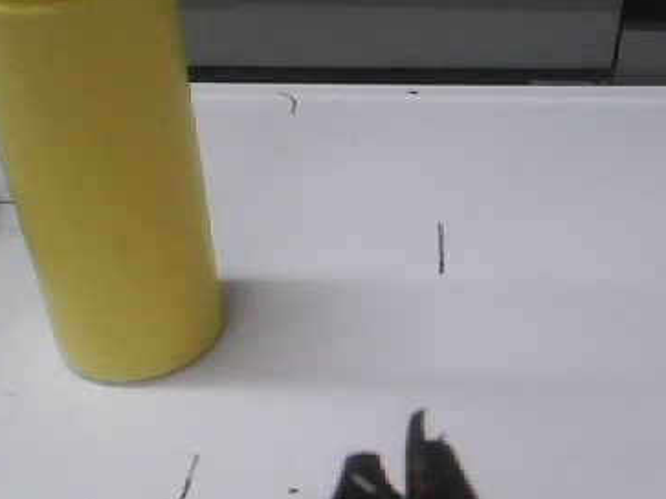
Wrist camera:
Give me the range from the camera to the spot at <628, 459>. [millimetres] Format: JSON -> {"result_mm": 292}
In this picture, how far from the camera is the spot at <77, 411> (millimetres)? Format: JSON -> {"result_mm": 322}
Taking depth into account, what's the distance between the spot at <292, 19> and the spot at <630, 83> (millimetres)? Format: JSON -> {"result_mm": 200}
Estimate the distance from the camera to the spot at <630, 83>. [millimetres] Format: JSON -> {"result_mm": 527}
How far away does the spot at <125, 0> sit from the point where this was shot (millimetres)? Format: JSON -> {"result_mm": 255}
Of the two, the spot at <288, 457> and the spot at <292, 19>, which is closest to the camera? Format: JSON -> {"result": "spot at <288, 457>"}
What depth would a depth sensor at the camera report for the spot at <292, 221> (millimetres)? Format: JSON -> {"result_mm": 418}
